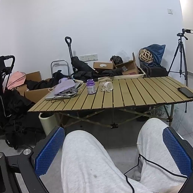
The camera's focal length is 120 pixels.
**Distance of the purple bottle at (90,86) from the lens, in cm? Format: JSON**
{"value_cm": 77.4}

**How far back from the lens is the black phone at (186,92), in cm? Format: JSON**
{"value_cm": 56.8}

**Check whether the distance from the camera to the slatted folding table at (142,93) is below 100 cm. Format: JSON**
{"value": true}

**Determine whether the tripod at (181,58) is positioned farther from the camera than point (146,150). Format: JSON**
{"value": true}

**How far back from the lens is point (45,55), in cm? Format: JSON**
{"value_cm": 153.5}

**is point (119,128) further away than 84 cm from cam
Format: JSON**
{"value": true}

